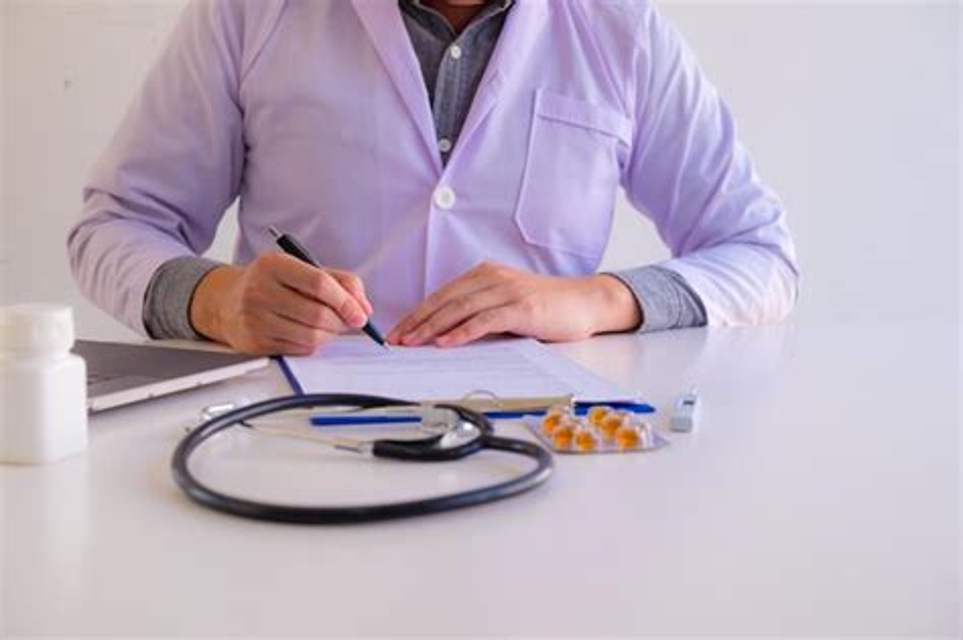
Input: Along the optical axis, what's the offset from the white paper near (447, 370) to pixel (147, 218) in centimeters? Digits only.
Output: 38.2
Input: how far away is the blister pack of capsules from the camera in this shot
I need it in centimeters. Digits only.
Output: 108.9
Input: Let me know the depth of pixel (854, 543). I need it in centimeters. Digits only.
Output: 95.8
